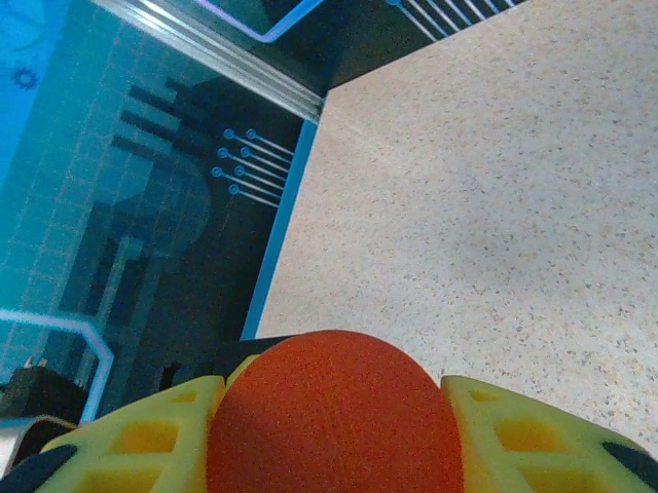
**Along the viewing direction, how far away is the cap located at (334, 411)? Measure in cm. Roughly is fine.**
I'd estimate 8 cm.

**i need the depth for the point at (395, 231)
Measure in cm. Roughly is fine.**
The point at (395, 231) sits about 49 cm away.

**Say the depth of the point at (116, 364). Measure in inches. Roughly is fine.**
Looks like 26 in.

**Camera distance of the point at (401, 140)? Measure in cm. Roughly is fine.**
I'd estimate 54 cm.

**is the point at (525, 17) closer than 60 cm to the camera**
yes

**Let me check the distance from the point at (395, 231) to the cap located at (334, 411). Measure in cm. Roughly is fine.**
Looks like 43 cm.

